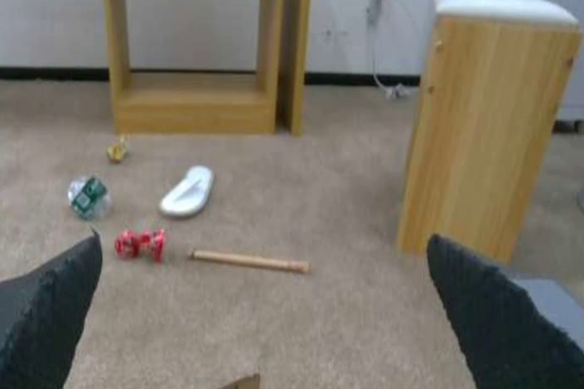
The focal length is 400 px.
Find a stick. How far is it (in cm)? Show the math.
Location: (200, 254)
Opposite edges: (190, 254), (310, 268)
Size in the image = sqrt((310 - 190)^2 + (268 - 254)^2) = 121 px
True size: about 26.3 cm
Depth = focal length * true size / size in the image = 400 * 26.3 / 121 = 86.9 cm
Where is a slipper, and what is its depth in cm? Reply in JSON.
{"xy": [187, 199], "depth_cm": 102.5}
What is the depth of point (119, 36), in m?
1.46
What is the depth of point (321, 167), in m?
1.28
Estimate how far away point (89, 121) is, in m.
1.52
